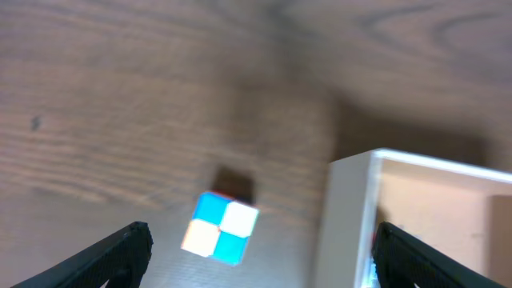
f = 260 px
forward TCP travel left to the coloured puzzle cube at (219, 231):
97 millimeters
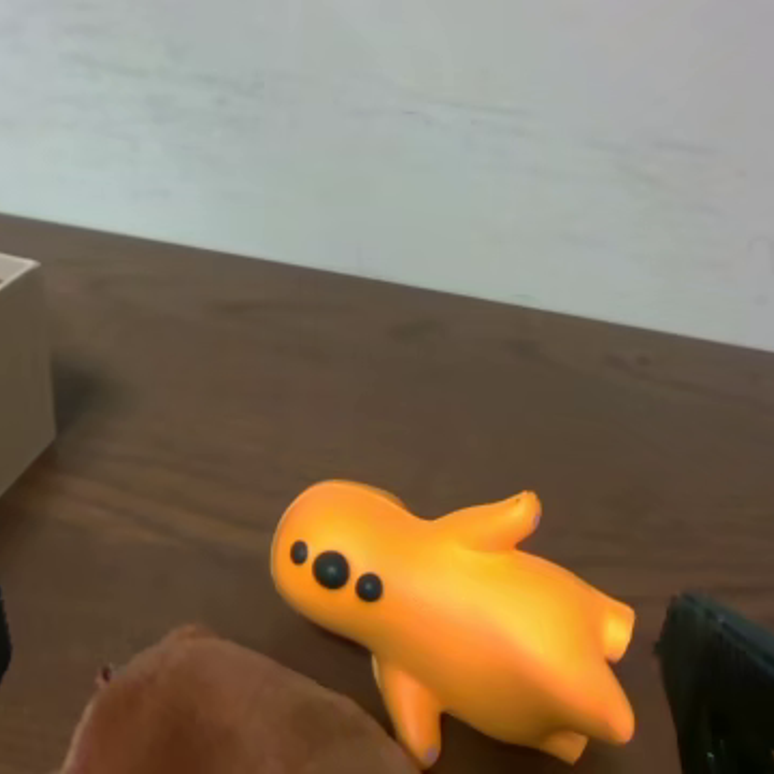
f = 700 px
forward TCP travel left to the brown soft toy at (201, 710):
66 millimeters
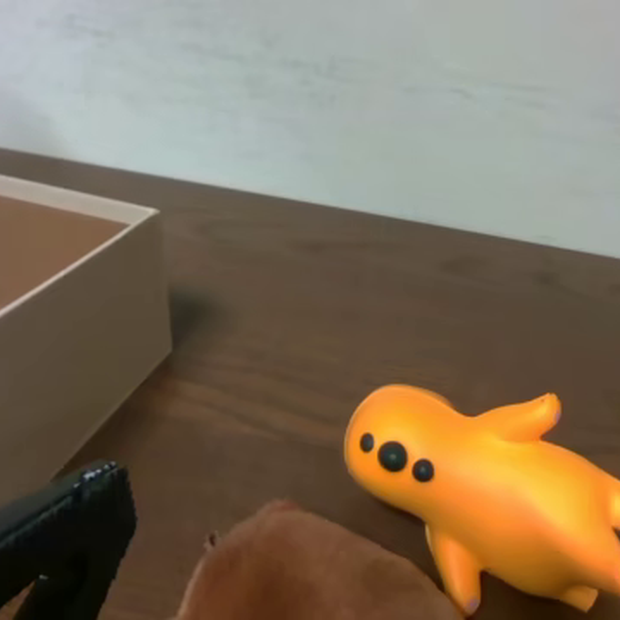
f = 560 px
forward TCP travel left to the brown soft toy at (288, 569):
66 millimeters
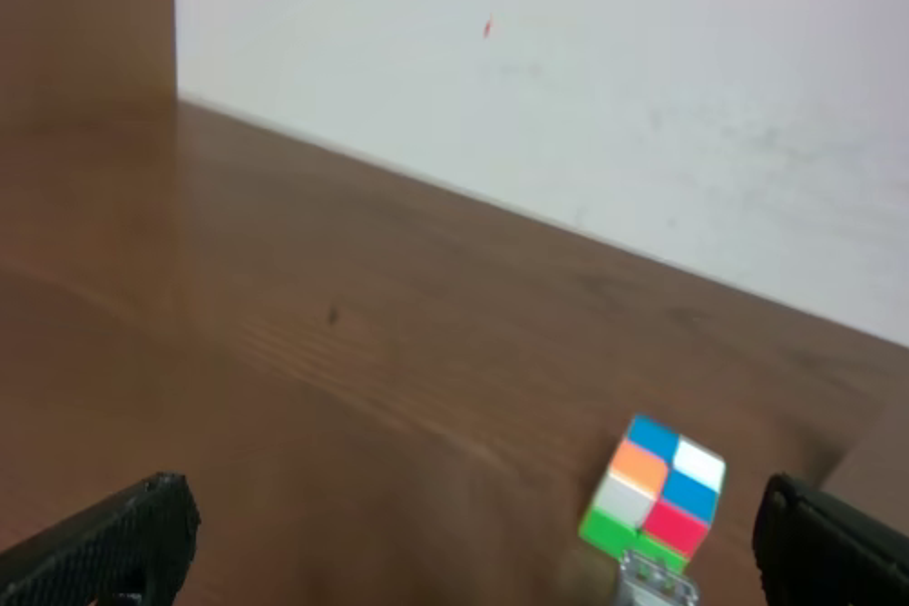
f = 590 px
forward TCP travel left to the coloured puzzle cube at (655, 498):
131 millimeters
